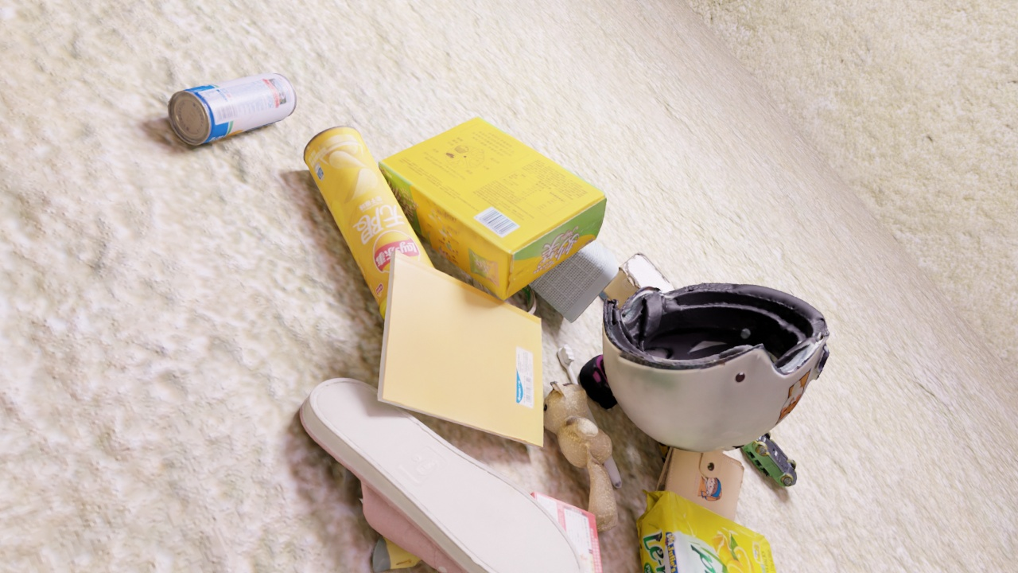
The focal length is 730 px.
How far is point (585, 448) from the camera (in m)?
0.72
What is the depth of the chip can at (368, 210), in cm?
76.3
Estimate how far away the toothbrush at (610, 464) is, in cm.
83.3
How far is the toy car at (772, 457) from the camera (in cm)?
99.4
